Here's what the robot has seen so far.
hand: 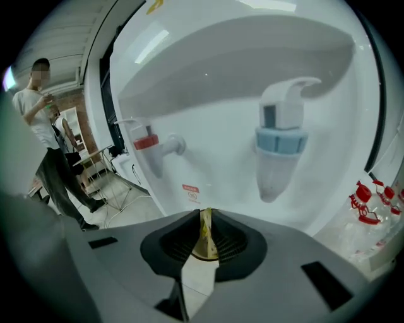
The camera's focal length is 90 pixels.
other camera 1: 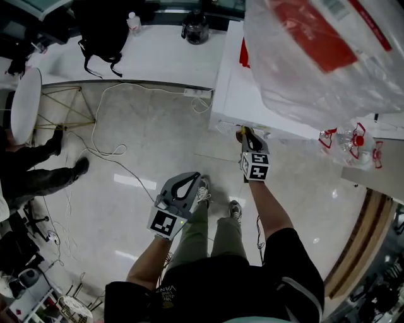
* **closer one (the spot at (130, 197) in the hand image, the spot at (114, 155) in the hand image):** The spot at (130, 197) in the hand image.
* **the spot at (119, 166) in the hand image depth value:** 1256 mm.
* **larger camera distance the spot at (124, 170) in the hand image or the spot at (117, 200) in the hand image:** The spot at (124, 170) in the hand image.
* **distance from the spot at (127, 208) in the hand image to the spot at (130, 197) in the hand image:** 184 mm.
